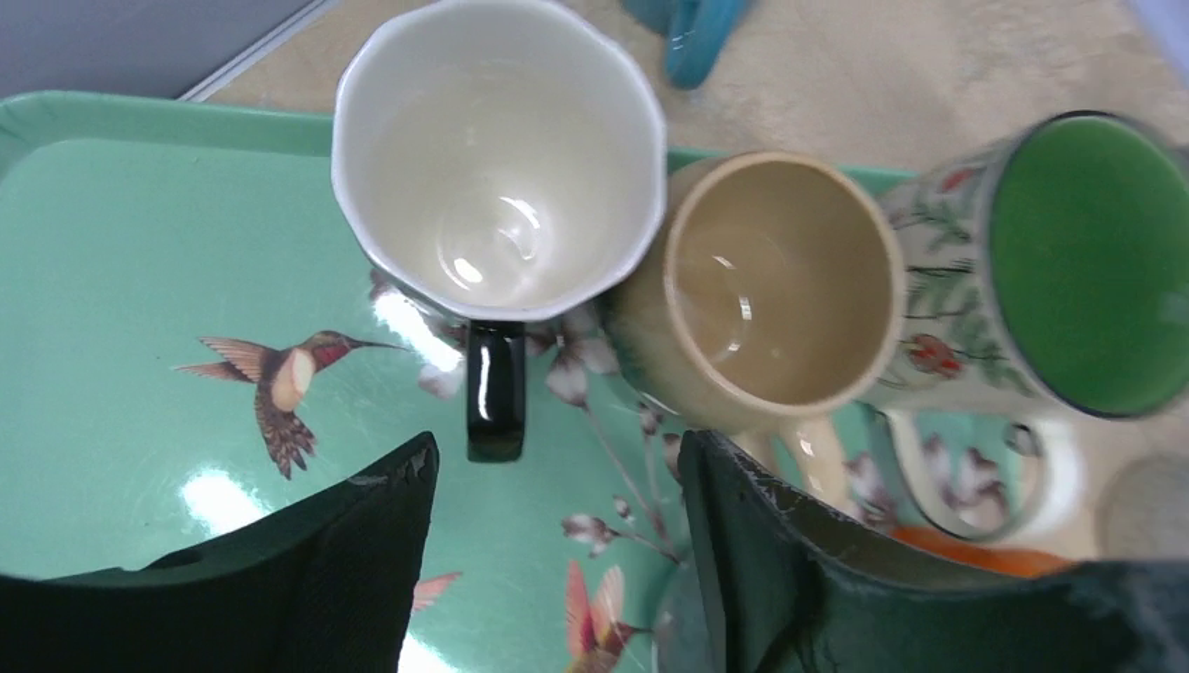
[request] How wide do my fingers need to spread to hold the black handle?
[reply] 0.015 metres
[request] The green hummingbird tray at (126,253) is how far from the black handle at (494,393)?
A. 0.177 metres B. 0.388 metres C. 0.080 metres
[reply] A
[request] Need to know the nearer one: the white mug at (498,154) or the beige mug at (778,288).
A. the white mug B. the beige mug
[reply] A
